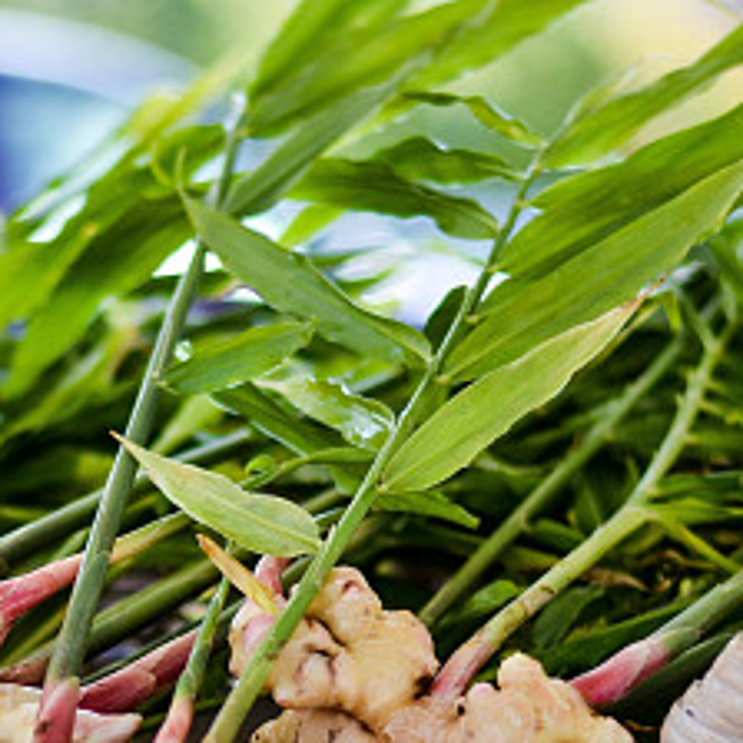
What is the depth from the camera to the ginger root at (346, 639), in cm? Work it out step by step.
Edges: (247, 597), (393, 715)
Actual size across the line of sight ≈ 8.5 cm
Size in pixels = √((393 - 247)² + (715 - 597)²) = 188 px
Focal length ≈ 1680 px
Distance = focal length × actual size / size in pixels = 1680 × 8.5 / 188 = 76.0 cm
